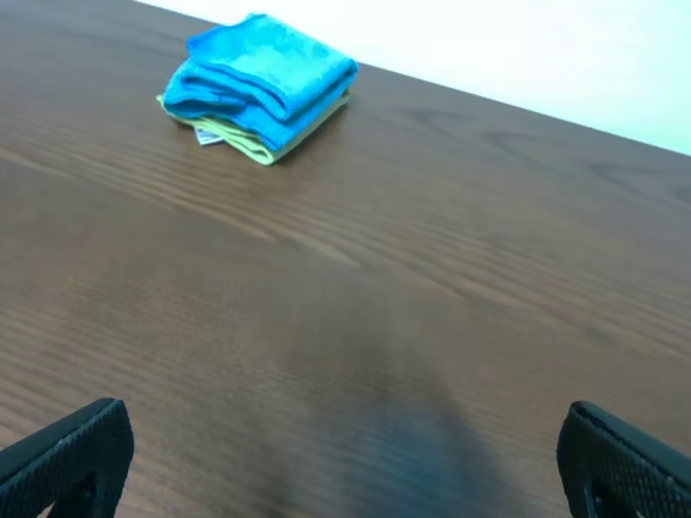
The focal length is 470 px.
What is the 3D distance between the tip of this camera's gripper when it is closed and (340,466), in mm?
146

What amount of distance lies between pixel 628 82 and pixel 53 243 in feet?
1.970

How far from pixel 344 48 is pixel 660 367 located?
1.599 feet

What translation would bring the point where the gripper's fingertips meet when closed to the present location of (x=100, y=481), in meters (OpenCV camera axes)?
(-0.043, 0.007, -0.011)

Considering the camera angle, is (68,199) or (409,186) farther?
(409,186)

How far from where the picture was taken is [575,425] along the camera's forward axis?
0.090 m

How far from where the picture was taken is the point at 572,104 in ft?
1.864

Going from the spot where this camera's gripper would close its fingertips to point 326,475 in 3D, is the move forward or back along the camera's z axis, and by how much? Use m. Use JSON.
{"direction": "forward", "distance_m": 0.125}

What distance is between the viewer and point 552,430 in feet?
0.851

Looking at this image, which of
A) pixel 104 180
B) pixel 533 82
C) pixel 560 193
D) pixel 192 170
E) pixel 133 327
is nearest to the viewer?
pixel 133 327

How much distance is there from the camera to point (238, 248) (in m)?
0.315

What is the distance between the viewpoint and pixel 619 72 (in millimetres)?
535

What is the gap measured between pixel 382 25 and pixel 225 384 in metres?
0.485

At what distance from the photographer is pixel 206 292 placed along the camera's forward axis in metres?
0.283

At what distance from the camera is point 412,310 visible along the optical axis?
0.305m

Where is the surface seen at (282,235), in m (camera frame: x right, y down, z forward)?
(-0.045, -0.017, 0.332)

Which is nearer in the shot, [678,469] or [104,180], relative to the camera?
[678,469]

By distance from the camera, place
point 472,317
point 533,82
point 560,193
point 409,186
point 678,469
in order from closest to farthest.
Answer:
point 678,469 → point 472,317 → point 409,186 → point 560,193 → point 533,82

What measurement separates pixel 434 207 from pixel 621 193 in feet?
0.703

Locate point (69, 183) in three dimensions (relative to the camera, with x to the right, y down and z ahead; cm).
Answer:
(-19.6, -5.4, 32.9)

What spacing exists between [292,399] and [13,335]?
0.491ft

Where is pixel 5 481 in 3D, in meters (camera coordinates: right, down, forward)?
(-0.046, 0.030, 0.062)

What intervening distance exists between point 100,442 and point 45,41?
53.7 cm

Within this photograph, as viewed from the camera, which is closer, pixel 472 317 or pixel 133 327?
pixel 133 327

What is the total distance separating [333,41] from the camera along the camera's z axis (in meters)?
0.588

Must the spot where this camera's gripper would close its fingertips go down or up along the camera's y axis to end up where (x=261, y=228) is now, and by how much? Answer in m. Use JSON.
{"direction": "up", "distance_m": 0.056}

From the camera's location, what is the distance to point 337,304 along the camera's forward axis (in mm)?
297
